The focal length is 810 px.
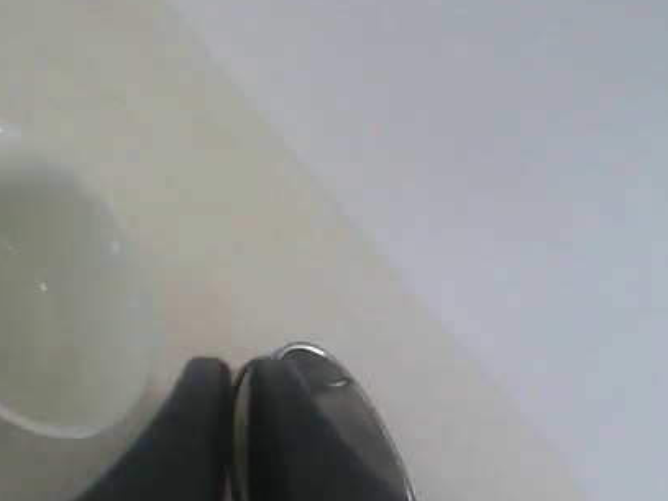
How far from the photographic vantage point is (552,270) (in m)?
0.837

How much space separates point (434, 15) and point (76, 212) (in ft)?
1.349

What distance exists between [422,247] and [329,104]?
192mm

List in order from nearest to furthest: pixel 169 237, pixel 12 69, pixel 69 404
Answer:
pixel 69 404 < pixel 12 69 < pixel 169 237

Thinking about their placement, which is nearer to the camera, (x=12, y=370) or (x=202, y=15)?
(x=12, y=370)

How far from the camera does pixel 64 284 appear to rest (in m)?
0.349

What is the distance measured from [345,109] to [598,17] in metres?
0.214

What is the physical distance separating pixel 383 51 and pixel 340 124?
0.080 meters

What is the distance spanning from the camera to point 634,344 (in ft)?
2.965

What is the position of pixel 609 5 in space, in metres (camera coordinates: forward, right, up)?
(0.654, 0.213, 0.191)

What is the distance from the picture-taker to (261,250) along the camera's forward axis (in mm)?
602

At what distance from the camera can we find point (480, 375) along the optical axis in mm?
922

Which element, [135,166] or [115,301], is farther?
[135,166]

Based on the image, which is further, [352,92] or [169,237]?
[352,92]

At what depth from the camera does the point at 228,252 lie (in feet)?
1.828

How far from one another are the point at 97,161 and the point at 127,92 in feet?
0.297

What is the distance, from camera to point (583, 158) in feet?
2.461

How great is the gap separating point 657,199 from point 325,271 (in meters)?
0.319

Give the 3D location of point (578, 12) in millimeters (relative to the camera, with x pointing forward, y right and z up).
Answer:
(657, 191, 187)

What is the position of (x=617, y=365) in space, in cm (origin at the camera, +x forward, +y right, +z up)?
(92.9, 30.8, -12.5)

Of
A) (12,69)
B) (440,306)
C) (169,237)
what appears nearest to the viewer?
(12,69)

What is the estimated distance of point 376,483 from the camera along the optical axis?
0.082m

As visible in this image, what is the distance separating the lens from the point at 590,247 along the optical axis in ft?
2.680
